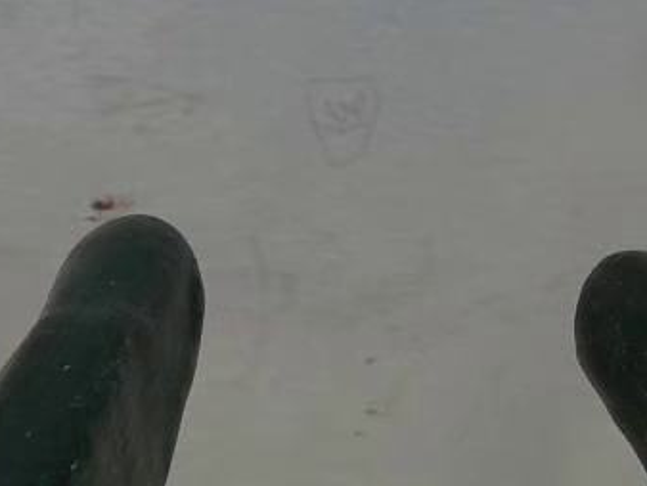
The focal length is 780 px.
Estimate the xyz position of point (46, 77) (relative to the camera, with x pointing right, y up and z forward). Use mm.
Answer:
(-103, 62, 294)

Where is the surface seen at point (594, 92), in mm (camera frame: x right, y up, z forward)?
(111, 61, 314)

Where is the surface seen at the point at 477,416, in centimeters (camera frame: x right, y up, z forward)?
(8.4, -9.4, 42.2)

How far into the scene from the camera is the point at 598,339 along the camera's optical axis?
0.10 metres

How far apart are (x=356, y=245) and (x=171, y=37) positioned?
12.2 cm

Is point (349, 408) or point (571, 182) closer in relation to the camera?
point (571, 182)

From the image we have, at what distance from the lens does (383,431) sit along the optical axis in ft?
1.39

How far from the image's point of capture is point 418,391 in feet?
1.34

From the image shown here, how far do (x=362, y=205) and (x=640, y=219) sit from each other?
128 mm

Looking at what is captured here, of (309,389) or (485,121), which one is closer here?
(485,121)

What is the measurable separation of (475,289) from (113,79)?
0.618 feet

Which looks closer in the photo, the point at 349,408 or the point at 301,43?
the point at 301,43

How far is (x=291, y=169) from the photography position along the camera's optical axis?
0.33 m

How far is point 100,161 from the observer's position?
316mm

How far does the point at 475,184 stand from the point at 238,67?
0.11 metres

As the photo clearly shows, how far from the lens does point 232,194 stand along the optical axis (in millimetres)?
330

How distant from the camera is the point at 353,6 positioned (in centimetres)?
28.7

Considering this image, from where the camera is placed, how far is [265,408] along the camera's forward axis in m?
0.41

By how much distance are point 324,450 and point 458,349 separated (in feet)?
0.32

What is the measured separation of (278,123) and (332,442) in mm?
195

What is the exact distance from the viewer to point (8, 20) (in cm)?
28.1
